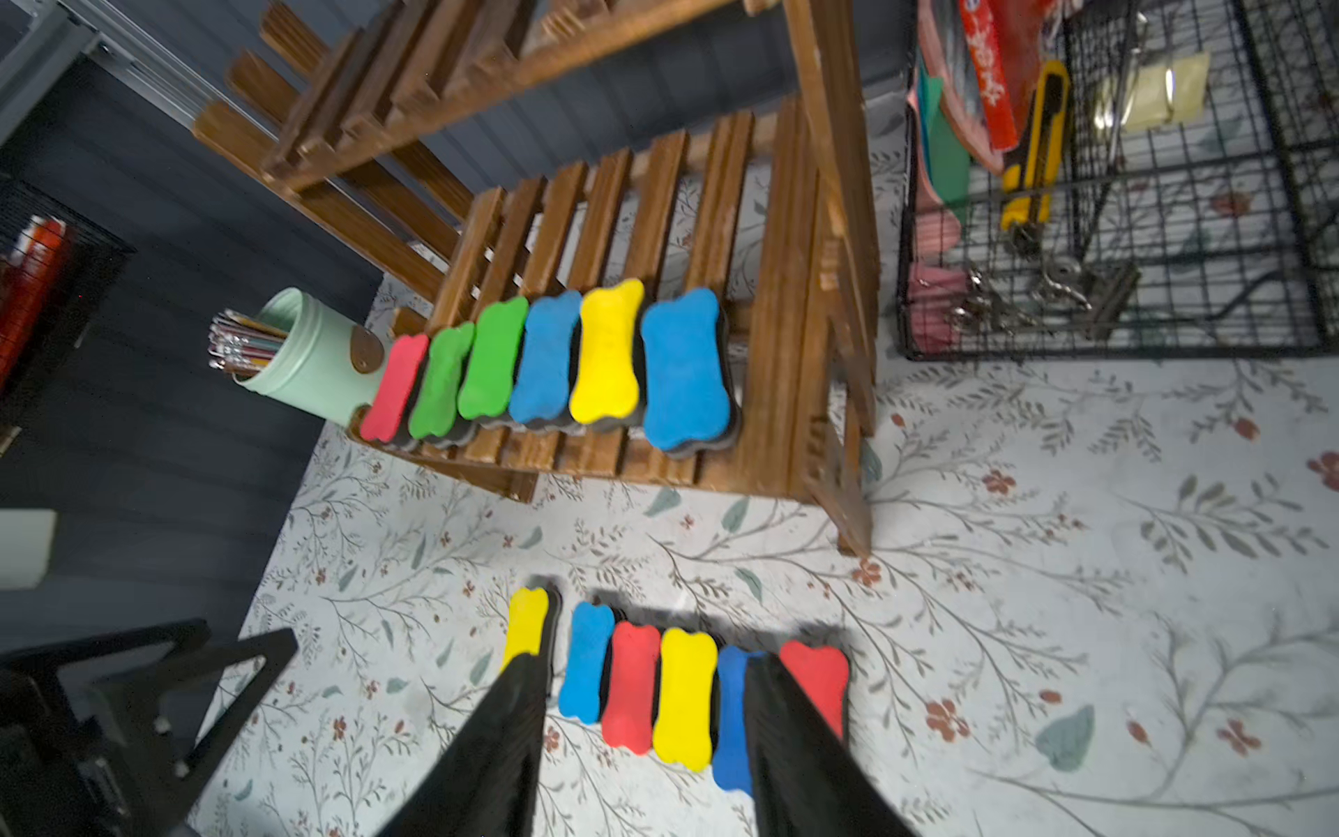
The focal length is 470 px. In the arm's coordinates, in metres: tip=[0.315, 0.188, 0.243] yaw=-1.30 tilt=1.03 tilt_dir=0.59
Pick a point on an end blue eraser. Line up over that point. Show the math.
End blue eraser: pixel (684, 367)
Where the gripper would land: (826, 680)
Gap right in the picture ≈ -0.018 m
Gap up in the picture ≈ 0.114 m
Picture right, in the arm's axes = (cos(yaw), sin(yaw)) = (cos(-1.30), sin(-1.30)) = (0.267, -0.964)
Picture up, in the arm's axes = (-sin(yaw), cos(yaw)) = (0.964, 0.267)
Move = gap right × picture right + gap up × picture up = -0.018 × (0.267, -0.964) + 0.114 × (0.964, 0.267) = (0.105, 0.048) m
Goal = tip + move = (0.315, 0.188) + (0.105, 0.048) = (0.420, 0.236) m
Distance to move = √(0.105² + 0.048²) = 0.115 m
Lined up to begin with (within 0.02 m)? 0.115 ≥ 0.02, so no
